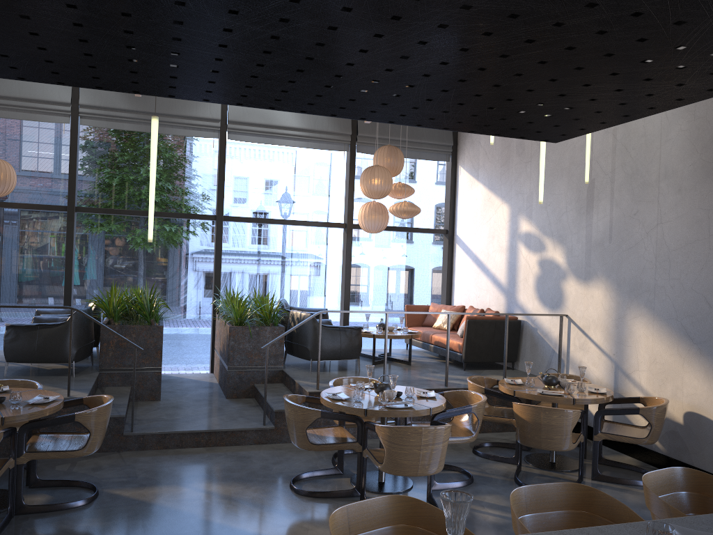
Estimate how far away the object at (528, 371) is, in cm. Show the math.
Edge pixels: (528, 361), (528, 386)
Actual size ≈ 25.1 cm
Size in the image = 386 − 361 = 25 px
Focal length ≈ 620 px
Distance from the camera = focal length × actual size / size in the image = 620 × 25.1 / 25 = 622.5 cm
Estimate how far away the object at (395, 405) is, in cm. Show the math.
Edge pixels: (381, 405), (413, 404)
Actual size ≈ 26.0 cm
Size in the image = √((413 − 381)² + (405 − 404)²) = 32 px
Distance from the camera = focal length × actual size / size in the image = 620 × 26.0 / 32 = 503.8 cm
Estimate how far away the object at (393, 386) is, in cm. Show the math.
Edge pixels: (392, 374), (392, 400)
Actual size ≈ 21.7 cm
Size in the image = 400 − 374 = 26 px
Distance from the camera = focal length × actual size / size in the image = 620 × 21.7 / 26 = 517.5 cm
